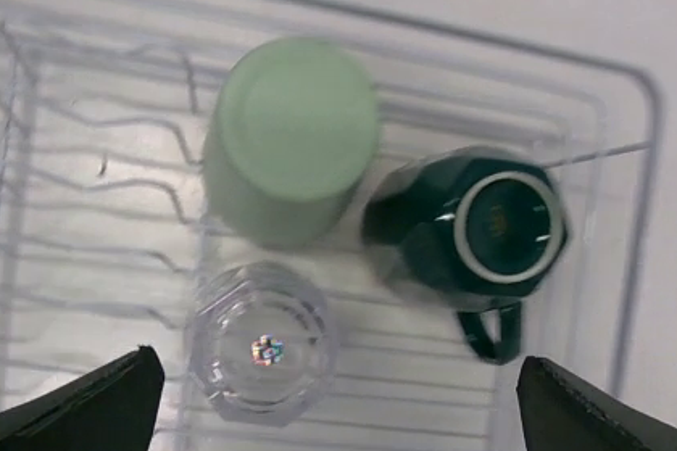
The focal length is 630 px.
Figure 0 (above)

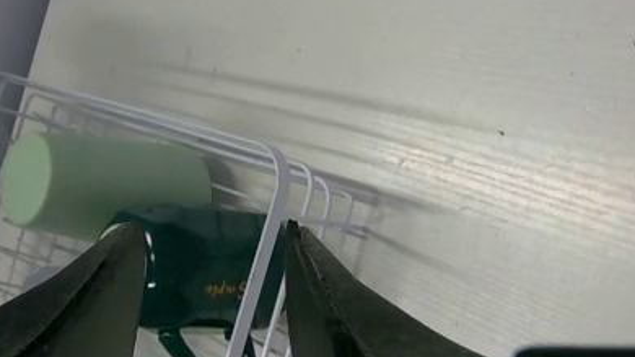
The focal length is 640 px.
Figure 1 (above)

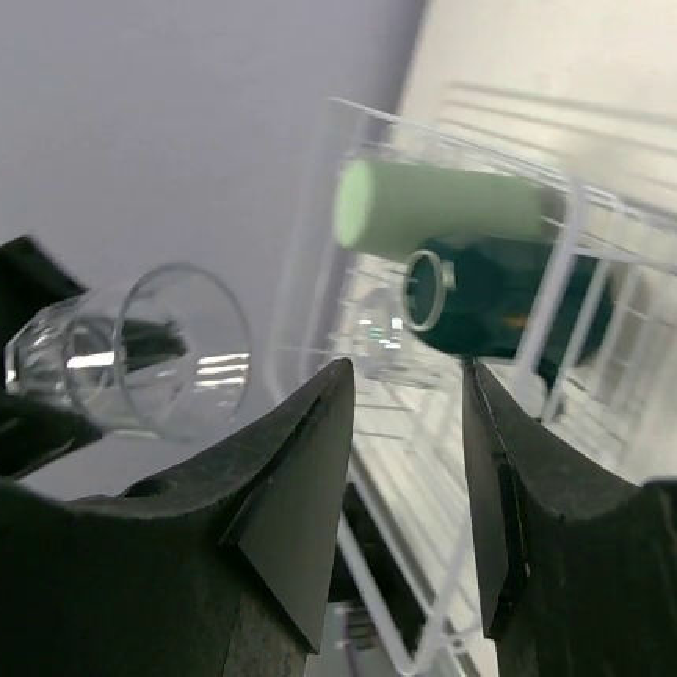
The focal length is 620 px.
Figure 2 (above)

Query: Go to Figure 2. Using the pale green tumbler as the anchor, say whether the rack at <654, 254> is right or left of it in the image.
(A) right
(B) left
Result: (A) right
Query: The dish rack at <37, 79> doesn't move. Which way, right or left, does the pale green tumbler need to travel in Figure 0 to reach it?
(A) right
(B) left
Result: (B) left
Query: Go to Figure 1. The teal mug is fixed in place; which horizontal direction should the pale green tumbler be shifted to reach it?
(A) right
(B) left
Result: (A) right
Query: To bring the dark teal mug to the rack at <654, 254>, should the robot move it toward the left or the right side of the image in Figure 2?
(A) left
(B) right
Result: (B) right
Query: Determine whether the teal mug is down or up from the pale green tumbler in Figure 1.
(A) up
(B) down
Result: (B) down
